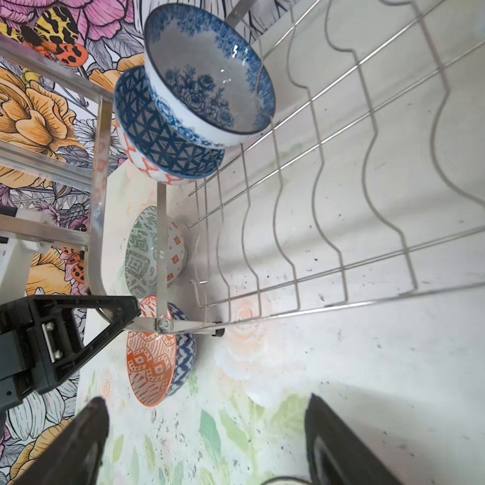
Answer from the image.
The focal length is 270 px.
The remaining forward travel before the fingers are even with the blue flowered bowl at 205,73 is 21.6 centimetres.
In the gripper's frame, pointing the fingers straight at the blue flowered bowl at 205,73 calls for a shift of 0.4 centimetres right and 11.5 centimetres up.
